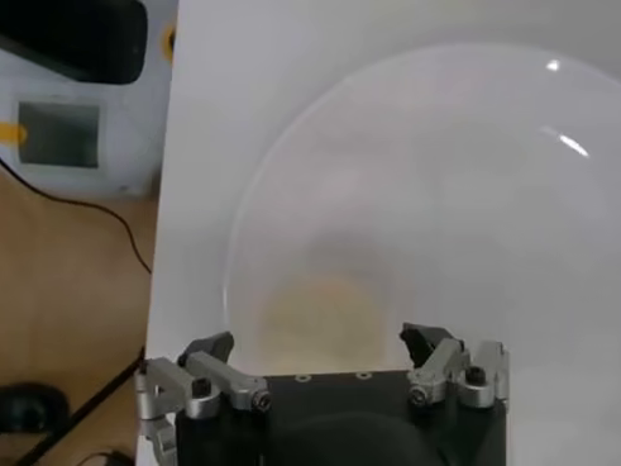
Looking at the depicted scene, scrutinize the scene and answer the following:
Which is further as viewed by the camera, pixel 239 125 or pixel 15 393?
pixel 15 393

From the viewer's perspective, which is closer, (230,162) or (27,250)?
(230,162)

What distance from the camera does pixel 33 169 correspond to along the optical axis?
830mm

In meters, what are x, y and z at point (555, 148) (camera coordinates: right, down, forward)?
(0.162, -0.056, 0.281)

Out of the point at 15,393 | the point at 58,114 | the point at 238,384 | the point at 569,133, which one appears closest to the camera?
the point at 238,384

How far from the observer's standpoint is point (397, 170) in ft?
0.930

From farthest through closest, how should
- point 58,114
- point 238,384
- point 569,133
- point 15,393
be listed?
point 15,393 → point 58,114 → point 569,133 → point 238,384

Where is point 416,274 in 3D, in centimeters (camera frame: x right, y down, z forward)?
(7.2, 2.8, 28.6)

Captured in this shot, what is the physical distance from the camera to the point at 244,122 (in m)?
0.295

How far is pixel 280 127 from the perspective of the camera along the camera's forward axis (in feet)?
0.967

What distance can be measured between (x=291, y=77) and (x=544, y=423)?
291 mm

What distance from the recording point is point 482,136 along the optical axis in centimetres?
28.2

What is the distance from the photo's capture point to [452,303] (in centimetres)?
28.6

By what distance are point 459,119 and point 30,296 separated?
3.801ft

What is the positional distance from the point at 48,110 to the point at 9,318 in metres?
0.586

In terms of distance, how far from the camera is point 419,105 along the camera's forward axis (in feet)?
0.909

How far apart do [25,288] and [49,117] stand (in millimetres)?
496

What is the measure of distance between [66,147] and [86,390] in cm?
62.2

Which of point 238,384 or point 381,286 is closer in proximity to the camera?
point 238,384

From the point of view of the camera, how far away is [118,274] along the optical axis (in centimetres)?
105.3

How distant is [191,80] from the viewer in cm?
29.6

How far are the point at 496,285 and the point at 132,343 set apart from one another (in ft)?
3.243

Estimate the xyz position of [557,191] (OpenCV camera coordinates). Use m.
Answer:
(0.165, -0.027, 0.284)
